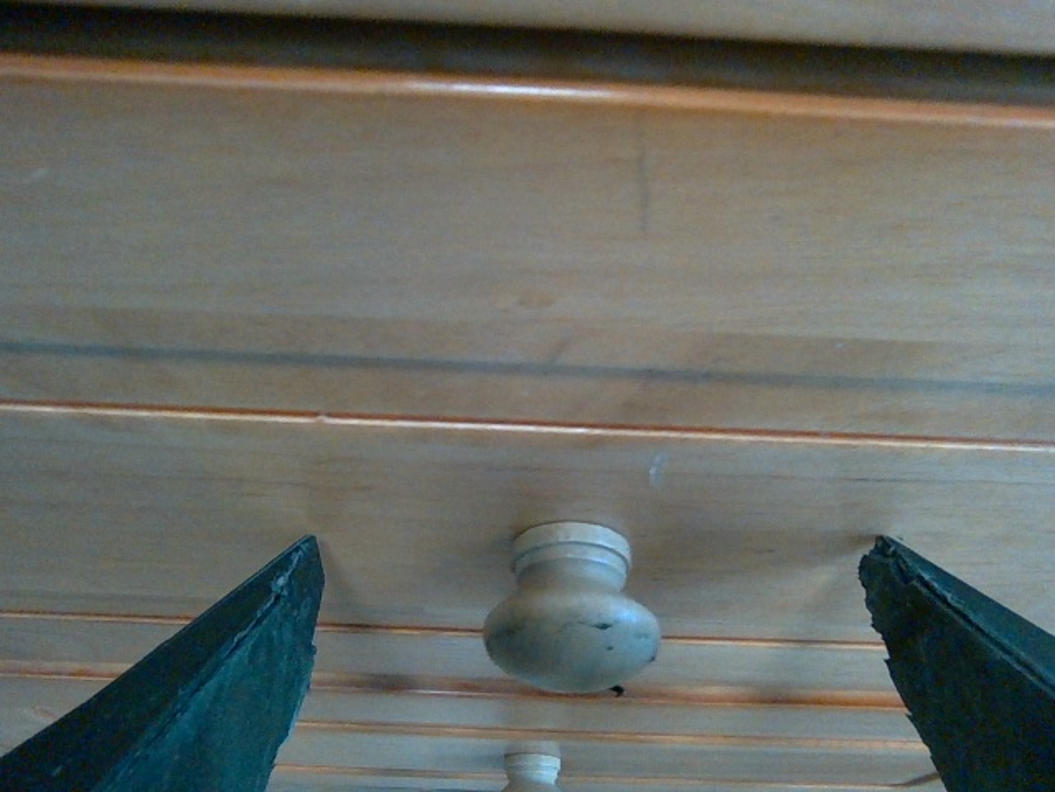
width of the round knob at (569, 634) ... 20 mm
